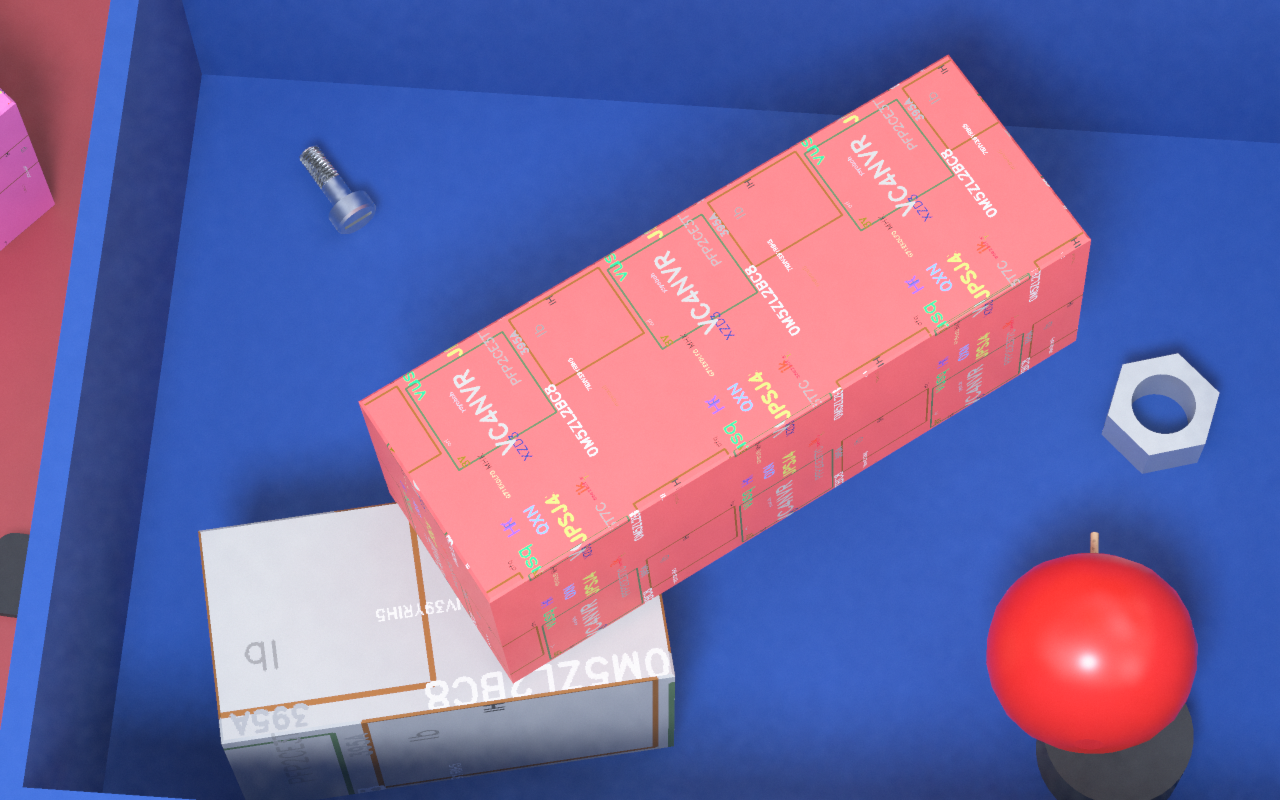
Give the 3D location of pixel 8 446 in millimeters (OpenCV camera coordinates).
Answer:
(-206, 15, 1092)

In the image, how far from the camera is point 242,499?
1081 millimetres

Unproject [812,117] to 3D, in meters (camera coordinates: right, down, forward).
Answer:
(0.058, -0.095, 1.132)

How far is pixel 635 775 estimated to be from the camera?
1046 mm

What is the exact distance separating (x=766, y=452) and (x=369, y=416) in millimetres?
112

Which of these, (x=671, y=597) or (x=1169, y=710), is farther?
(x=671, y=597)

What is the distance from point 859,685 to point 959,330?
15.6 cm

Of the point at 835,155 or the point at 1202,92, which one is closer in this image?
the point at 835,155

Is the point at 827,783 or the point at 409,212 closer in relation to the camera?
the point at 827,783

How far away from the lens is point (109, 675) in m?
1.043

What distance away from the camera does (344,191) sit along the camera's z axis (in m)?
1.110

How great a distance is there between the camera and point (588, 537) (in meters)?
0.920

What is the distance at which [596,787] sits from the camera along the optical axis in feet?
3.427

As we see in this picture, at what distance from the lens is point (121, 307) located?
1022 millimetres

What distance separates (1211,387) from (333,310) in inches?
11.31

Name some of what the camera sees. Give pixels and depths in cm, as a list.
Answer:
- nut (1174, 386): 108.4 cm
- bolt (338, 193): 110.9 cm

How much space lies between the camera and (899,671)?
1058 millimetres

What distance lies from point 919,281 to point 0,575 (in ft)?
1.060
